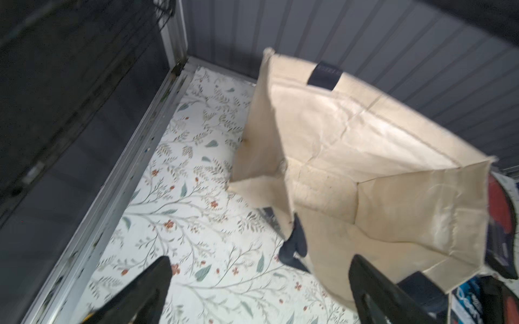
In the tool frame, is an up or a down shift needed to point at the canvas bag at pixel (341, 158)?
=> down
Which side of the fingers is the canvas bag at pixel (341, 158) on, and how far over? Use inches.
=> 6.8 in to the right
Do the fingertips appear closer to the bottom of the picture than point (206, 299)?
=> no
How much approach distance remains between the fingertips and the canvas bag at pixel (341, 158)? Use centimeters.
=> approximately 28.2 cm
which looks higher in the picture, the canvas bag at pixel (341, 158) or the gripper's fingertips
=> the canvas bag at pixel (341, 158)
